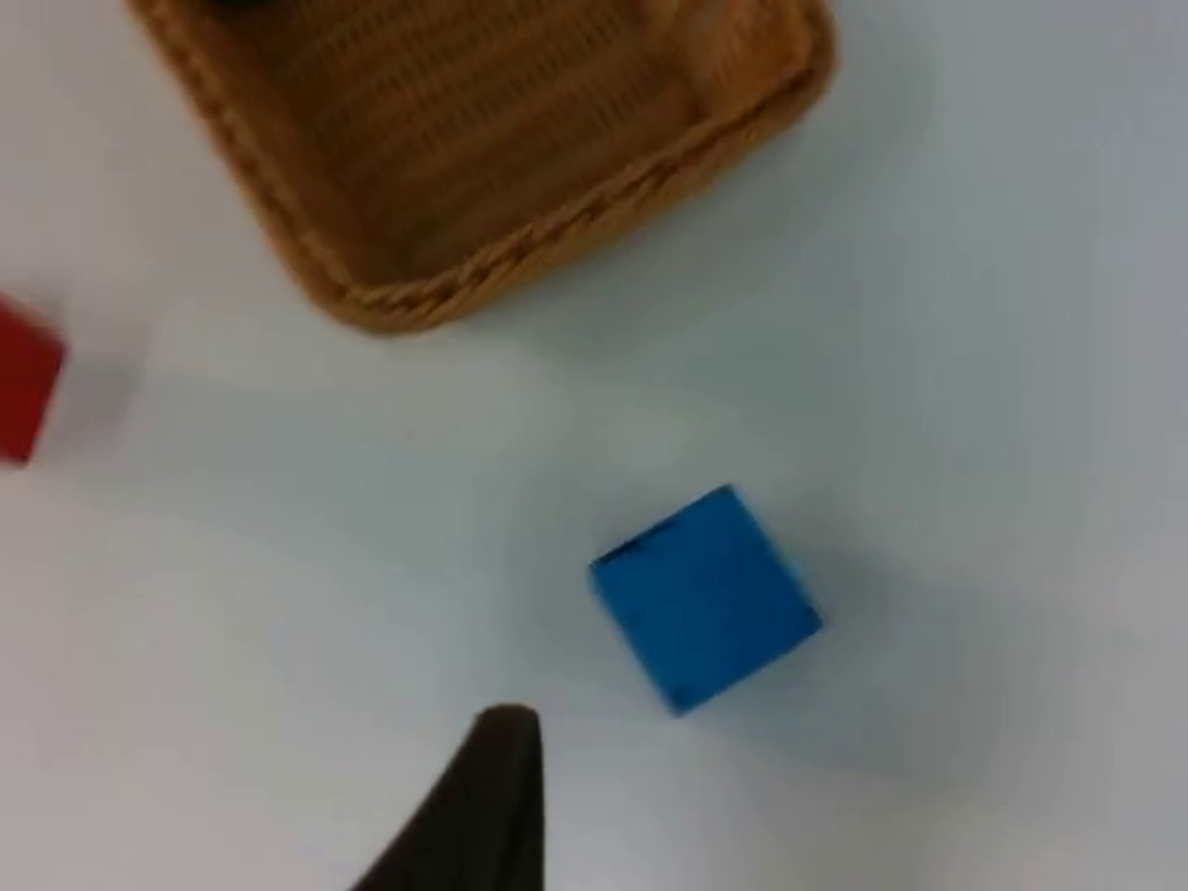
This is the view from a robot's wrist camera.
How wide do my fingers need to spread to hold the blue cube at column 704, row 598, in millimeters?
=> 50 mm
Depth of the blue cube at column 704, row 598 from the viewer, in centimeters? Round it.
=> 32 cm
